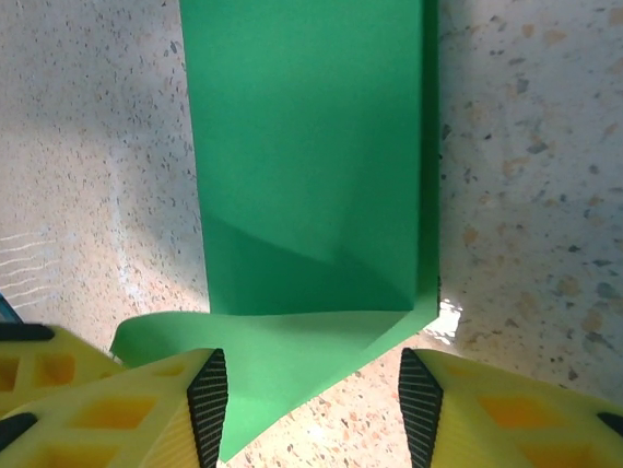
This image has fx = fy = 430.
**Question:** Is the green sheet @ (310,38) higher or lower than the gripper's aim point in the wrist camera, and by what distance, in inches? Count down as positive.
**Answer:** -2.5

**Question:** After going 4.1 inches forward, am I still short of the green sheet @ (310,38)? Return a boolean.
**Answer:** false

